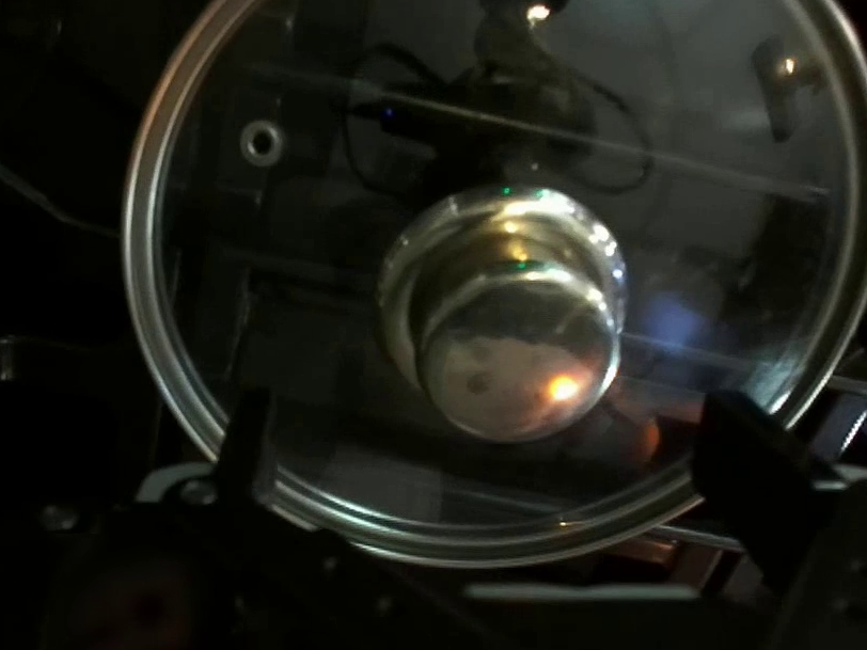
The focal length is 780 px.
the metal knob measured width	5.6 cm.
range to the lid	17.9 cm.
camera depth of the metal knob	16.5 cm.
